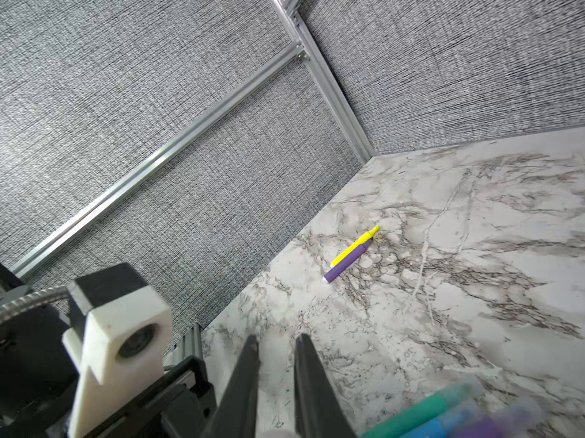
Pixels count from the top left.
Please determine how far apart the surface at x=248, y=293 and the purple white-ended felt-tip pen at x=347, y=262 are.

0.291 meters

What is the direct line distance between the surface at x=223, y=384 and the surface at x=529, y=266?

0.479 meters

Is the surface at x=469, y=270 or is the purple white-ended felt-tip pen at x=347, y=262 the farther one from the camera?

the purple white-ended felt-tip pen at x=347, y=262

Depth to the surface at x=529, y=266, please.

0.288 meters

